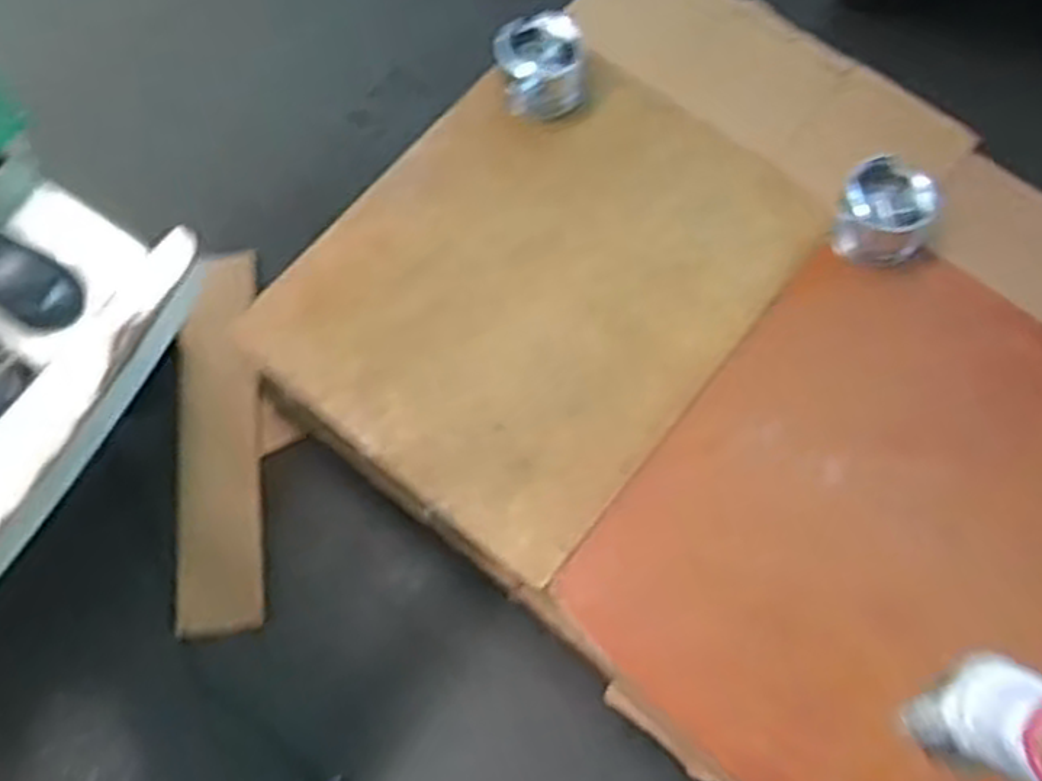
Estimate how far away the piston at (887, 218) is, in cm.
140.3
